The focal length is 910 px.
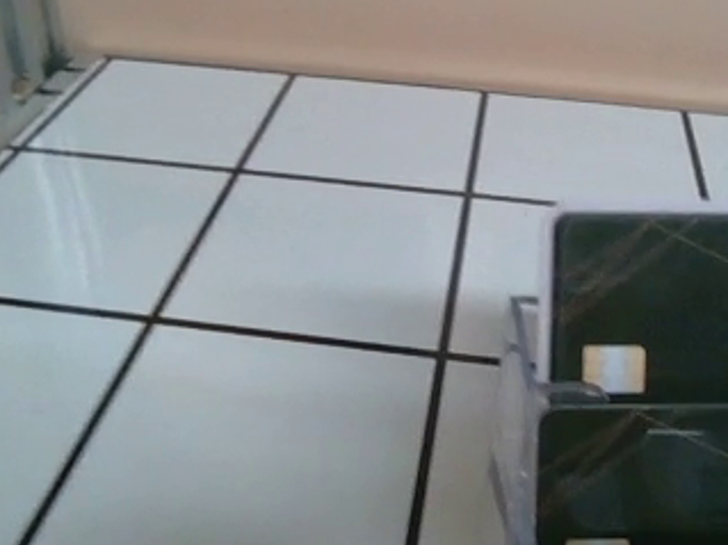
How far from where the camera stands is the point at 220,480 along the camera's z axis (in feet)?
0.850

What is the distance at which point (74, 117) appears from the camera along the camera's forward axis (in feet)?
1.418

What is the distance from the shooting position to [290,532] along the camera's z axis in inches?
9.63

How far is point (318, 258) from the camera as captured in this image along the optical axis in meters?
0.342

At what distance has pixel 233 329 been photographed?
1.020 feet

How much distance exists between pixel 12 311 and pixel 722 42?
0.365 metres

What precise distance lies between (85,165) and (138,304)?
0.105 m

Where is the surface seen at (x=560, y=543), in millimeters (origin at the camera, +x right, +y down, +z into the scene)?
(34, 47, 155)

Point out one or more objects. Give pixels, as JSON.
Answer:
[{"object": "clear rack", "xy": [516, 372]}]

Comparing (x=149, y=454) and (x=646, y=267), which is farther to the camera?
(x=149, y=454)

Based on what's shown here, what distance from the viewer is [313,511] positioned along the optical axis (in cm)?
25.0

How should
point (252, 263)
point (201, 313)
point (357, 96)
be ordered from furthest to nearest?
point (357, 96) → point (252, 263) → point (201, 313)

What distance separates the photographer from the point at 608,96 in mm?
491

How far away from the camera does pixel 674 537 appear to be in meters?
0.154

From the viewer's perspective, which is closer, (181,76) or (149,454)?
(149,454)

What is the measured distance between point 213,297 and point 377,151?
0.121 metres

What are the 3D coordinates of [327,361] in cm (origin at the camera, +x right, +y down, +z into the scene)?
(-1.2, 2.9, 29.8)

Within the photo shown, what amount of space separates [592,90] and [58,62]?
30.6 cm
